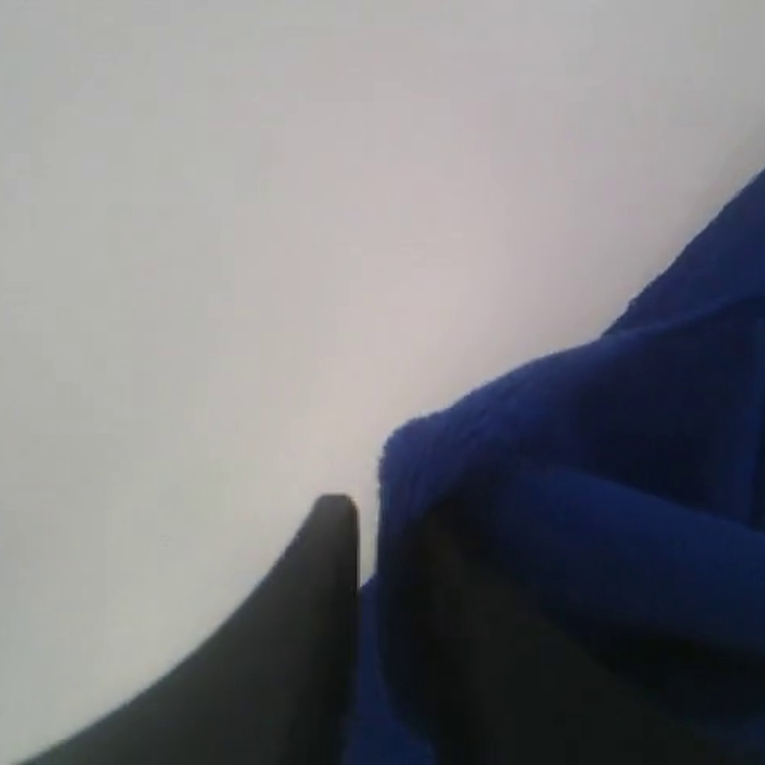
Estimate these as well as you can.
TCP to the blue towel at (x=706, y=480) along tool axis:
4.1 cm
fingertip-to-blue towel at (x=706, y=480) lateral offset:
right: 6.7 cm
